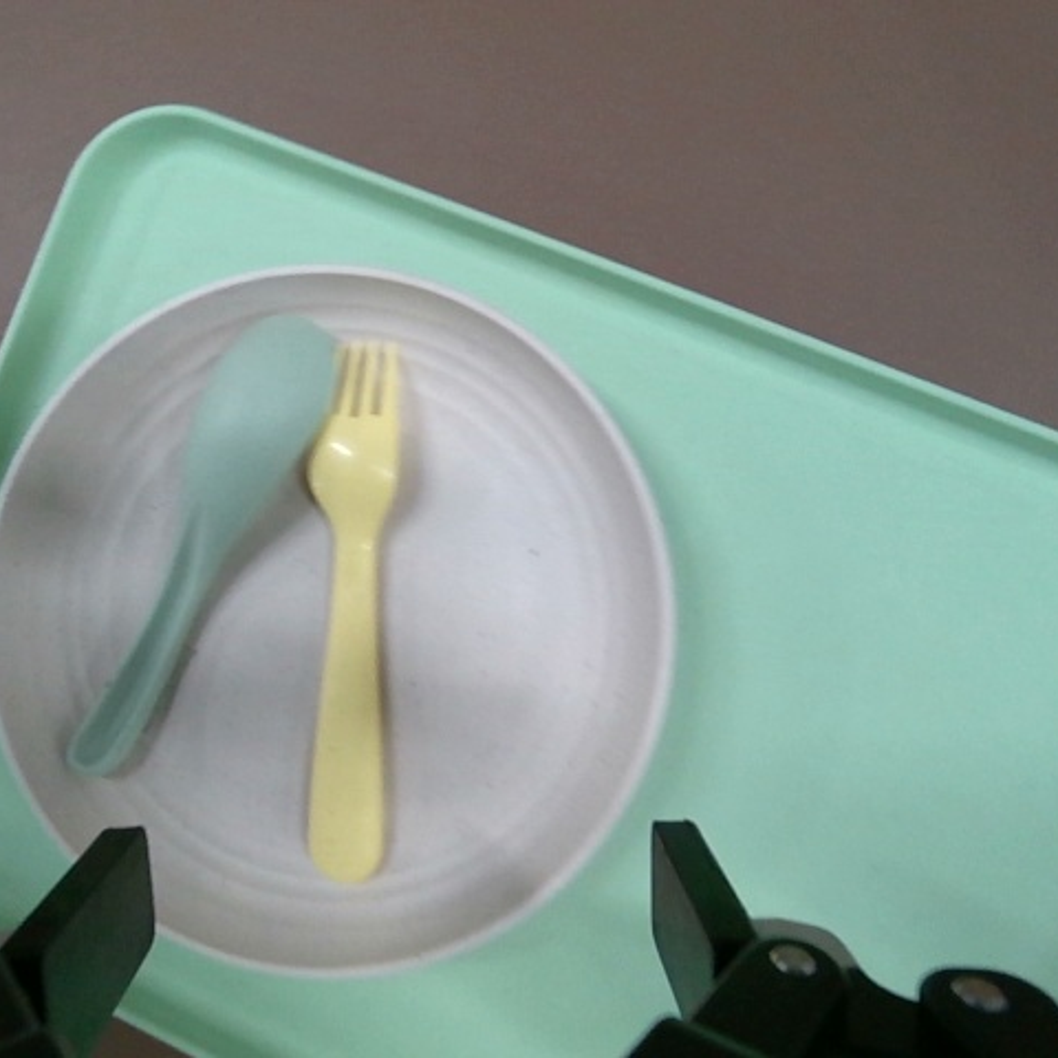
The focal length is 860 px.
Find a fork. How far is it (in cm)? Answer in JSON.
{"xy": [353, 468], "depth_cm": 24.5}
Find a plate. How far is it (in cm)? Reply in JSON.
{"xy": [530, 605], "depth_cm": 25.0}
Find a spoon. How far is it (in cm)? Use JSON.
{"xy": [261, 413], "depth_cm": 23.8}
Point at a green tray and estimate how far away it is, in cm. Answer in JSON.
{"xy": [911, 732], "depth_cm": 24.1}
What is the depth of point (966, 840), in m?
0.238
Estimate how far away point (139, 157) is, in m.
0.269
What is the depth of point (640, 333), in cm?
25.4
